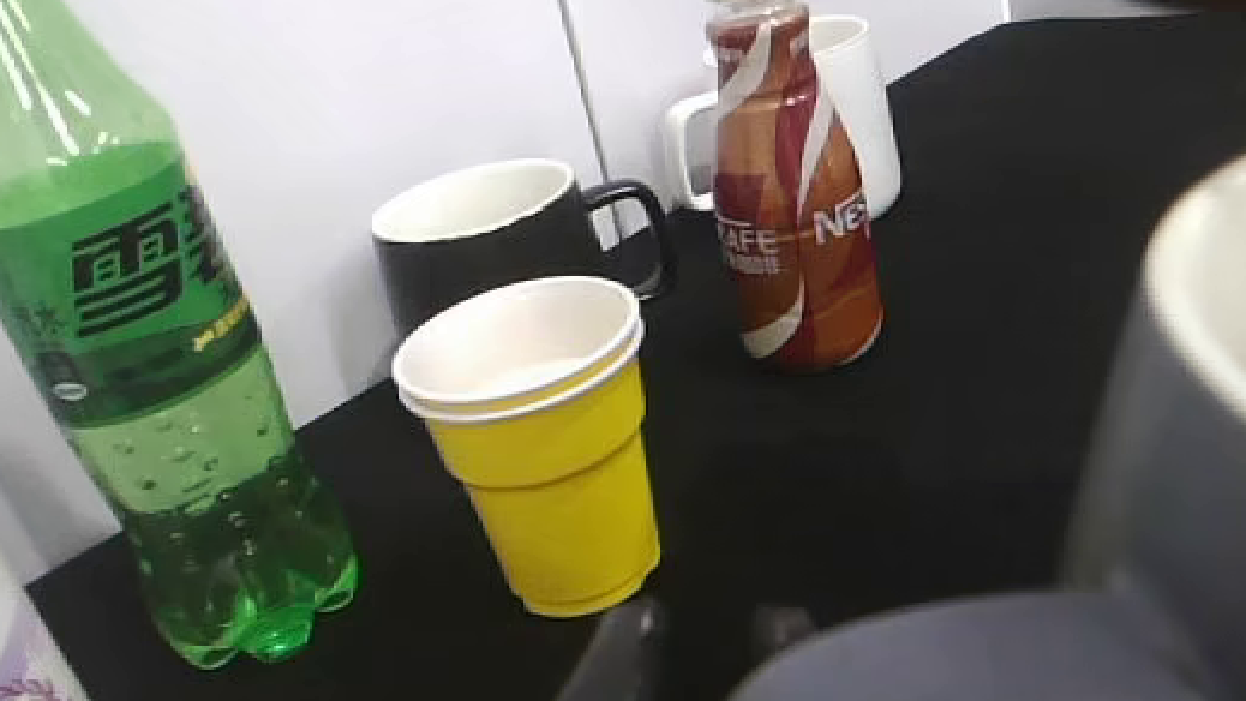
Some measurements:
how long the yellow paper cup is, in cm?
Approximately 9.9 cm
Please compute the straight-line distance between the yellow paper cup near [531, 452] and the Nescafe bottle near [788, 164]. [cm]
Approximately 15.9 cm
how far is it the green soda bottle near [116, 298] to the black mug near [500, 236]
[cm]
Approximately 15.0 cm
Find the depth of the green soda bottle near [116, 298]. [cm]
Approximately 30.0 cm
